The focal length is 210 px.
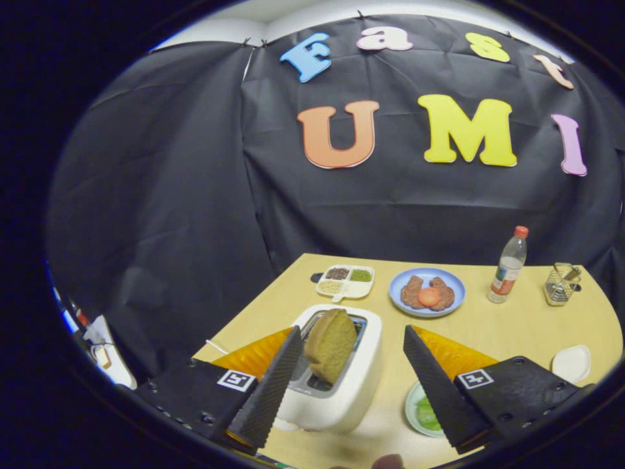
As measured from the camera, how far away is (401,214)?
0.718 metres

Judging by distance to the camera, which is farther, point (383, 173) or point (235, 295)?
point (235, 295)

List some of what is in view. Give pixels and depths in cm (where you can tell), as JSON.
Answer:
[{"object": "white toaster", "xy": [358, 384], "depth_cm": 15.9}, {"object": "small pale plate", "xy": [412, 407]}, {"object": "wire basket", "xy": [560, 284]}, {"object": "blue plate", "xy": [399, 286], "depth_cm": 52.4}, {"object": "bottle", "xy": [508, 267], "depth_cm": 32.0}, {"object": "wooden table", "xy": [517, 326], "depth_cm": 25.5}]

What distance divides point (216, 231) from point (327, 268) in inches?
18.47

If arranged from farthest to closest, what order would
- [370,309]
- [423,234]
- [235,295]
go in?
[235,295] > [423,234] > [370,309]

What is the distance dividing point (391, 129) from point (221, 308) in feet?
3.452

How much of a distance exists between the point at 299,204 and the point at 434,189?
1.750ft

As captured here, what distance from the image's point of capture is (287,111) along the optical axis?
0.740 metres

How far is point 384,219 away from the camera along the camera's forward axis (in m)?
0.754

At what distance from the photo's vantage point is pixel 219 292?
79.3cm

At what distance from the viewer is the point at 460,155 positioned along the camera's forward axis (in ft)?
1.796

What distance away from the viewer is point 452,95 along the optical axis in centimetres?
45.1

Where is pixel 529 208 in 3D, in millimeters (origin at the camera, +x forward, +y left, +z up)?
(445, -779, 122)

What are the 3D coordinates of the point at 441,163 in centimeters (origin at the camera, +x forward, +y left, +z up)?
(59.4, -43.8, 29.7)

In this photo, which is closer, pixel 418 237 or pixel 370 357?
pixel 370 357

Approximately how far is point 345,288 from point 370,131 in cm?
63.2

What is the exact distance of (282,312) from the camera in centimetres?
52.4

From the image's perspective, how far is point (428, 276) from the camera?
21.03 inches
